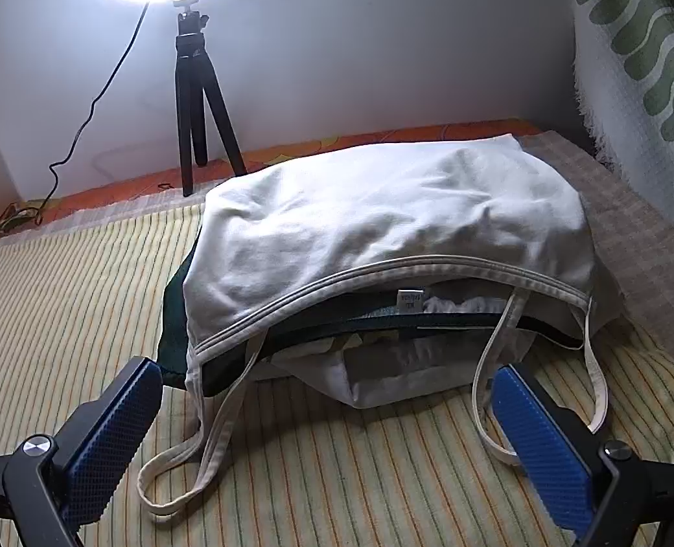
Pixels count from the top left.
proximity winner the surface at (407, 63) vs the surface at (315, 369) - the surface at (315, 369)
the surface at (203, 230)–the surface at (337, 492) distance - 17.0 centimetres
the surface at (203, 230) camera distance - 23.6 centimetres
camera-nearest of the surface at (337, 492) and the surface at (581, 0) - the surface at (337, 492)
